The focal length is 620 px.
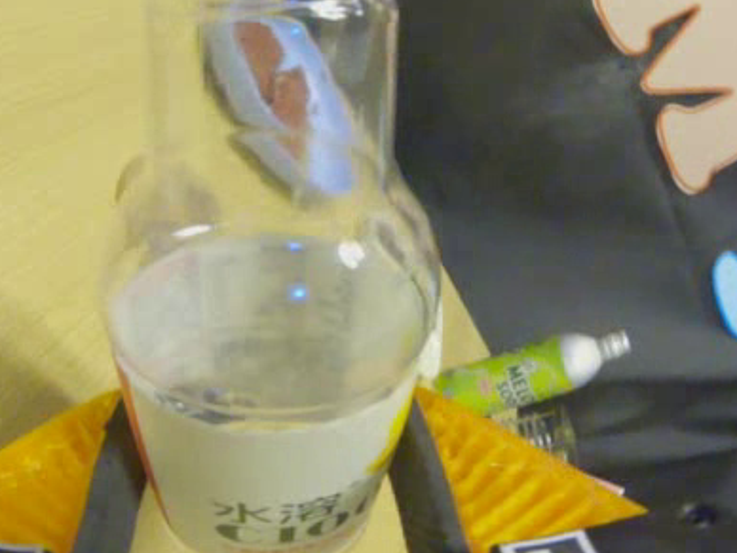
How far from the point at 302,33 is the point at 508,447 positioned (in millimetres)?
102

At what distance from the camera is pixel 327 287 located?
3.77 inches

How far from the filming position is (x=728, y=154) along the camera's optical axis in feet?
2.45

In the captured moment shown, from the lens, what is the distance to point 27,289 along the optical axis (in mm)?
218

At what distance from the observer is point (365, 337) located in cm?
10.0

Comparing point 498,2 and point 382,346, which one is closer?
point 382,346

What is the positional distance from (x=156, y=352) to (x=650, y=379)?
98.9 cm

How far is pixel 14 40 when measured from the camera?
0.25m

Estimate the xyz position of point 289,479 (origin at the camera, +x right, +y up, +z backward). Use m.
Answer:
(-0.013, -0.045, -0.113)

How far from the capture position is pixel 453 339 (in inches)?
27.63

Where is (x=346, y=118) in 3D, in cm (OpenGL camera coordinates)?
(-0.3, 2.6, -8.7)

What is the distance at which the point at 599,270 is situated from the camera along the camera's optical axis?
2.844 feet

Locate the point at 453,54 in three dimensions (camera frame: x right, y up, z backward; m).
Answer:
(0.118, 0.327, -0.763)

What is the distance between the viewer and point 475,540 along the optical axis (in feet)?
0.32

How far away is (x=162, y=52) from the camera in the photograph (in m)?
0.08

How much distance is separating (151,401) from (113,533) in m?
0.03

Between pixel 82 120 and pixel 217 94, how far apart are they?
0.787 feet

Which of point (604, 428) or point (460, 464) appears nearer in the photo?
point (460, 464)

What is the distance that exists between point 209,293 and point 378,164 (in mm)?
35

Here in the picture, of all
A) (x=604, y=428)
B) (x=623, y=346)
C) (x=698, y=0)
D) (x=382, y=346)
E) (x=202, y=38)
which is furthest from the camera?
(x=604, y=428)

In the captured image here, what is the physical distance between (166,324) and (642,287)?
0.89m

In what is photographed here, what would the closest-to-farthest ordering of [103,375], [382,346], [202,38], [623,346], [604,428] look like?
[202,38], [382,346], [103,375], [623,346], [604,428]

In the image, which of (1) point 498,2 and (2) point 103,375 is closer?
(2) point 103,375
